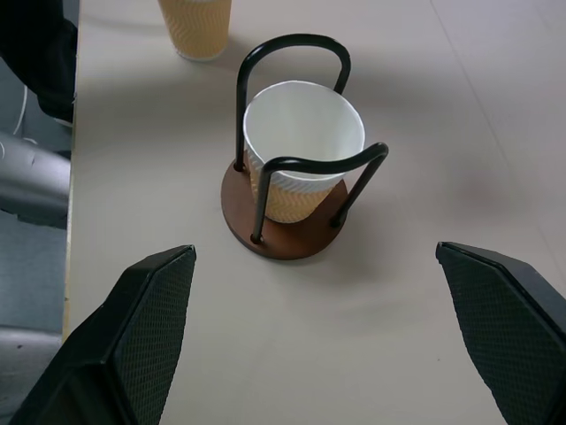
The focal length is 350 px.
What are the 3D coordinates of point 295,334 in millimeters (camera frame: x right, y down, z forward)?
(13, 89, 261)

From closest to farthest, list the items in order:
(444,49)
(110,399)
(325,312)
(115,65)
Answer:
(110,399)
(325,312)
(115,65)
(444,49)

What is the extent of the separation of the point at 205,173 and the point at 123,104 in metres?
0.10

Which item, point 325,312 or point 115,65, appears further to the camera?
point 115,65

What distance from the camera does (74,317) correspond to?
0.25 metres

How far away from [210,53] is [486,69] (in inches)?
12.17

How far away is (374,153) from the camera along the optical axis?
6.89 inches

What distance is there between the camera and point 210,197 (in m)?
0.29

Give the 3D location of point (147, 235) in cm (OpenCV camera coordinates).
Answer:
(-10.2, 1.6, 27.3)

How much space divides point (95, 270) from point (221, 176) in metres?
0.12

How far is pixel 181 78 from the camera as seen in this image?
1.087ft

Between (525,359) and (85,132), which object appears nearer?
(525,359)

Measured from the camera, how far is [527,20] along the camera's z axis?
0.44 m

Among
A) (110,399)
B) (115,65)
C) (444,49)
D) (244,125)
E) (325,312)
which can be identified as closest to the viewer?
(110,399)

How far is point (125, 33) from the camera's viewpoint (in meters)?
0.34

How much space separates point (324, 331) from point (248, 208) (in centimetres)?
11.1

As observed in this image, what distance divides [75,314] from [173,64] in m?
0.24

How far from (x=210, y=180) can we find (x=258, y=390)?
0.547 feet

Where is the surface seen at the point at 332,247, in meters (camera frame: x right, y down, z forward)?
(0.044, 0.027, 0.288)

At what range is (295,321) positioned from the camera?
0.867ft

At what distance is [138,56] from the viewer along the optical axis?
0.33 metres

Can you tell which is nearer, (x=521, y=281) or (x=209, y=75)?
(x=521, y=281)

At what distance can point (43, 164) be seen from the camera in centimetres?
43.0
